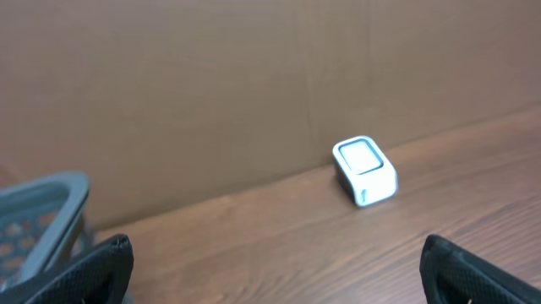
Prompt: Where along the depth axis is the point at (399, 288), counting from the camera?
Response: The camera is 40.5 centimeters from the point at (399, 288).

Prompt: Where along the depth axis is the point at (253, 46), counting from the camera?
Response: The camera is 52.8 centimeters from the point at (253, 46).

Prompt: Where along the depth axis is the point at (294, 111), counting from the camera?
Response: The camera is 60.9 centimeters from the point at (294, 111).

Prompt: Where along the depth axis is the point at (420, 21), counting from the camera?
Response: The camera is 55.6 centimeters from the point at (420, 21).

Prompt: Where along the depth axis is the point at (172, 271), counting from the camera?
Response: The camera is 51.6 centimeters from the point at (172, 271).

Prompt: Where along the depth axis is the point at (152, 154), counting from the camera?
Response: The camera is 60.6 centimeters from the point at (152, 154).

